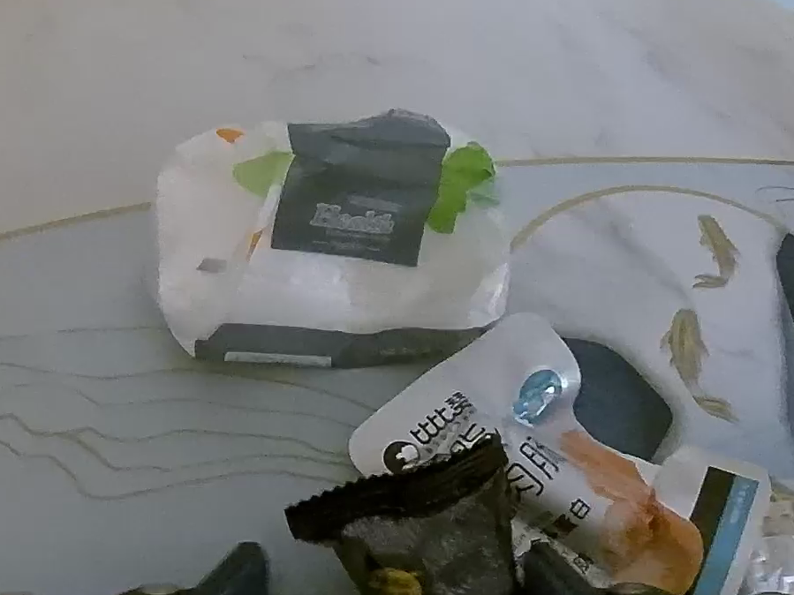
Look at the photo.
How long is the white snack pouch seen at (x=359, y=242) at its longest point? A rough figure will do.
104 millimetres
What's the minimum gripper opening that fits around the white snack pouch seen at (x=359, y=242)? A rough figure will do.
72 millimetres
what is distance between the black snack packet seen at (x=424, y=545) and the white snack pouch seen at (x=359, y=242)
A rough figure will do.
97 millimetres
Guess how far the black snack packet seen at (x=424, y=545) is from the lens. A rough figure will do.
135 millimetres
Depth reading at the white snack pouch seen at (x=359, y=242)? A rough figure will do.
191 millimetres
